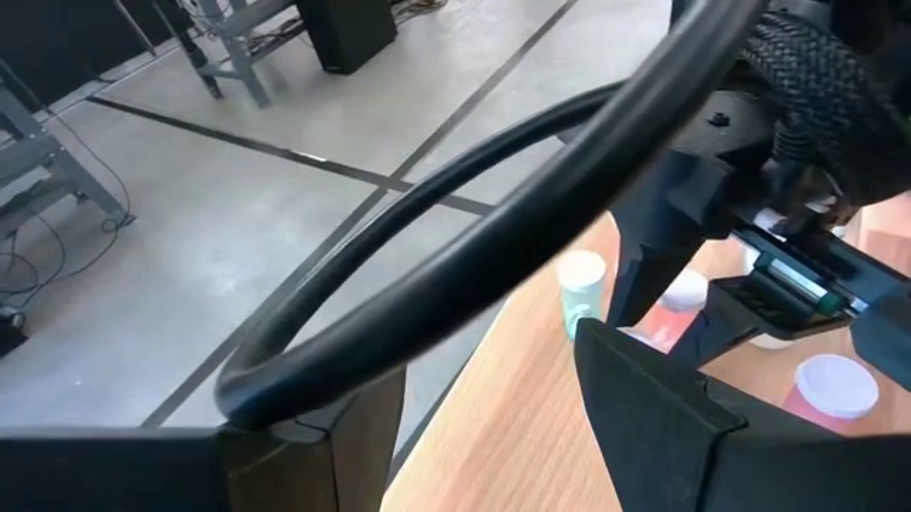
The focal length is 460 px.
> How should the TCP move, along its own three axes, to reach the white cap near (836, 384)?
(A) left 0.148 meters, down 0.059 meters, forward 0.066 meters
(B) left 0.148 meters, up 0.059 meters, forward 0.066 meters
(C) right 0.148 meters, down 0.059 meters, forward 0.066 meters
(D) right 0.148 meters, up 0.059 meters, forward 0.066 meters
C
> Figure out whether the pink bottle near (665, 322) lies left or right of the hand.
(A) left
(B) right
B
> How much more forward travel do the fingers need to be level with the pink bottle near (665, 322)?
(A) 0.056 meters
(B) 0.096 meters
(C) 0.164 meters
C
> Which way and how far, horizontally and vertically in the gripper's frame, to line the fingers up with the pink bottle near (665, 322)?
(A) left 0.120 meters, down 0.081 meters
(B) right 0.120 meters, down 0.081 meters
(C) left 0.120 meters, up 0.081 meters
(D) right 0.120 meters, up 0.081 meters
B
